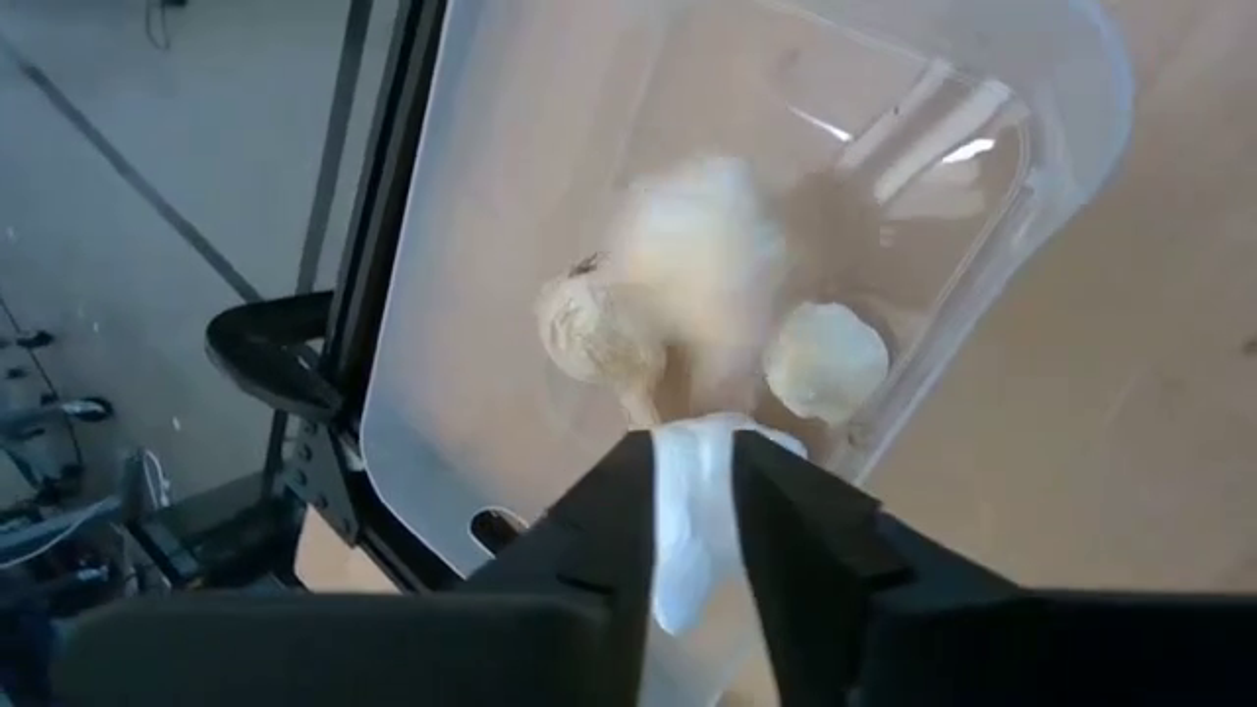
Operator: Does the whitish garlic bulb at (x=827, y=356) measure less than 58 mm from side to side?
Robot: Yes.
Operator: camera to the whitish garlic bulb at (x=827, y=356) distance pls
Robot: Estimated at 7.5 in.
